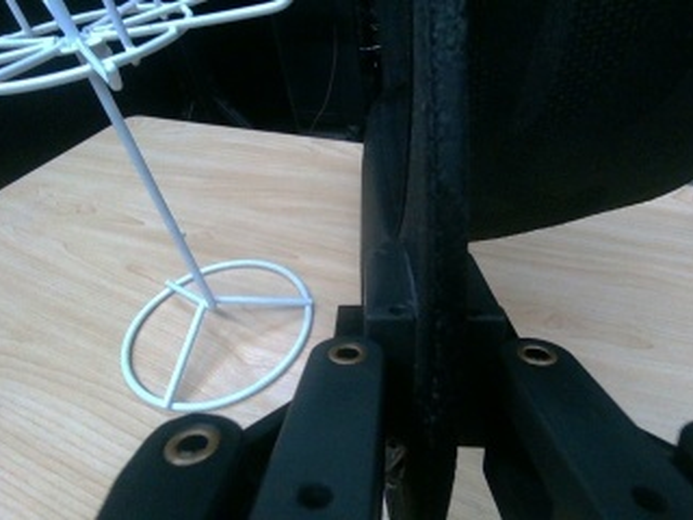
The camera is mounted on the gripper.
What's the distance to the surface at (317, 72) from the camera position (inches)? 63.4in from the camera.
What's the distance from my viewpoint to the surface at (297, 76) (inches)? About 63.9in.
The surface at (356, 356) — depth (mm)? Estimated at 76mm.
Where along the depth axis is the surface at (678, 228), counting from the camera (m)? Estimated at 0.354m.
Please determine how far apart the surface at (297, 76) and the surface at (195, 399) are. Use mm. About 1506mm apart.
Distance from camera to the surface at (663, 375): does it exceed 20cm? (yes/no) Yes
